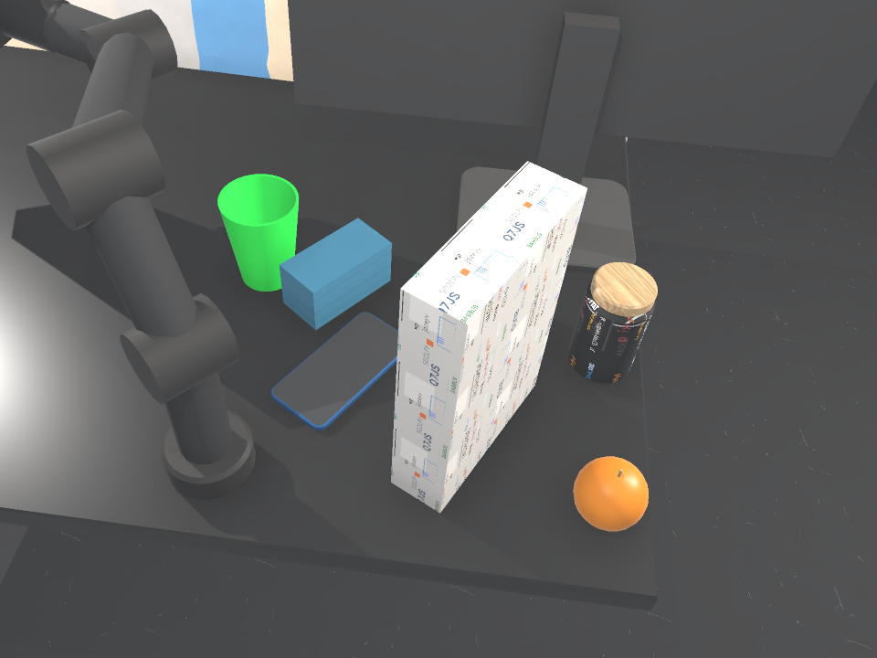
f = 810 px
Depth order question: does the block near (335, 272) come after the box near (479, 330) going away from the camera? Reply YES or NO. YES
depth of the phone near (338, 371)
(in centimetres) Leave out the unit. 83.8
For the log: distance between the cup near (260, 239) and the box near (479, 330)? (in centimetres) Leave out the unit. 35.3
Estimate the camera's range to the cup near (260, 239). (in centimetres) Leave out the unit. 84.2
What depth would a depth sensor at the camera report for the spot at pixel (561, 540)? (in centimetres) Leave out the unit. 74.0
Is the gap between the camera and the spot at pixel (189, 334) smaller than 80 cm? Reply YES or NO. YES
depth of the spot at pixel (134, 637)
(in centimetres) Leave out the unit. 129.9
